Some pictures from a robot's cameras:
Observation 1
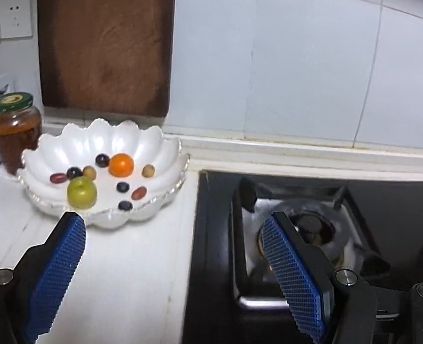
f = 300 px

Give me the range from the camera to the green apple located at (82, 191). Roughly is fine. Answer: roughly 0.42 metres
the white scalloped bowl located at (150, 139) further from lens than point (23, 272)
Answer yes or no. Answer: yes
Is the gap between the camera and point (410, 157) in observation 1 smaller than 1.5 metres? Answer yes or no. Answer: yes
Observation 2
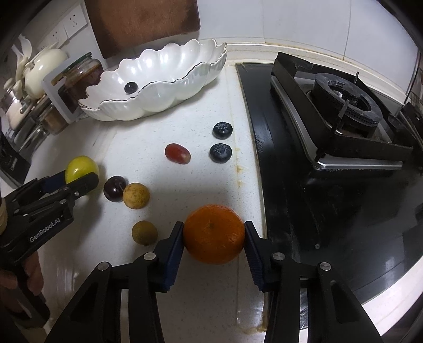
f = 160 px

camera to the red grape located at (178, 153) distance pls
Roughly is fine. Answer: roughly 0.16 metres
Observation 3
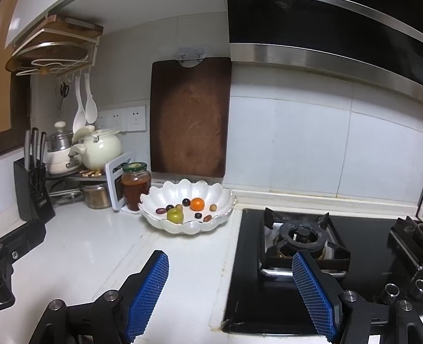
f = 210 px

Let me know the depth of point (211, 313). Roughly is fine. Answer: roughly 0.30 metres
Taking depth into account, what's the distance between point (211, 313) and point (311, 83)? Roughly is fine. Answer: roughly 0.66 metres
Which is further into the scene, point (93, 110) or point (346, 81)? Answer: point (93, 110)
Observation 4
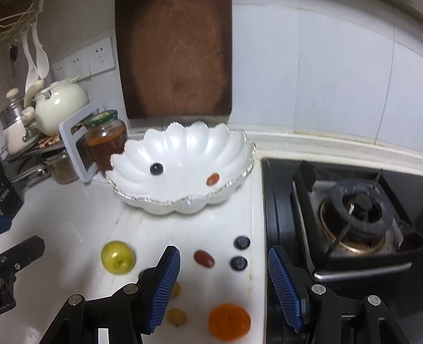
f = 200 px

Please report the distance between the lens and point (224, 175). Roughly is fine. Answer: roughly 0.39 metres
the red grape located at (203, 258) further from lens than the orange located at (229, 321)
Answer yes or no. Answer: yes
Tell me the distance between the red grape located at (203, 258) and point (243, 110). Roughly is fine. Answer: roughly 0.35 metres
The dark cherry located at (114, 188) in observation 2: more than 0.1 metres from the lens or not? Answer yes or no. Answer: yes
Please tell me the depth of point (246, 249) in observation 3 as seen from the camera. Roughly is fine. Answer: roughly 0.47 metres
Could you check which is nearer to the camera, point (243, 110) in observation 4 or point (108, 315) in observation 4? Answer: point (108, 315) in observation 4
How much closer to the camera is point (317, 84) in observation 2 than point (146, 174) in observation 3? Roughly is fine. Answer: 0.50 metres
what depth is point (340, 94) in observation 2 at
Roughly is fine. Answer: roughly 0.15 metres
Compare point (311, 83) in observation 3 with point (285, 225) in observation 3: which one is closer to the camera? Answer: point (285, 225) in observation 3
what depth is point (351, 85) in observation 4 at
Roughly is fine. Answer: roughly 0.36 metres
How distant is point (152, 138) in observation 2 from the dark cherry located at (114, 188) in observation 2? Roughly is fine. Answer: roughly 0.09 metres
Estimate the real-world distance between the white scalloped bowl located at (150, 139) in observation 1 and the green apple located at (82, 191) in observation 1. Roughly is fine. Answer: roughly 0.19 metres
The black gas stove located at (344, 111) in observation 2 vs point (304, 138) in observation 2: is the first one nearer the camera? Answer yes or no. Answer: yes
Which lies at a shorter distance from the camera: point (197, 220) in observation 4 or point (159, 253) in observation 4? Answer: point (159, 253) in observation 4
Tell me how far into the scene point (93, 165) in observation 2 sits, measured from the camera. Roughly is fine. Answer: roughly 0.15 metres
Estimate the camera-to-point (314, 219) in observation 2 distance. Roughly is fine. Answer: roughly 0.12 metres
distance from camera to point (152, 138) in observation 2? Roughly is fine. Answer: roughly 0.20 metres
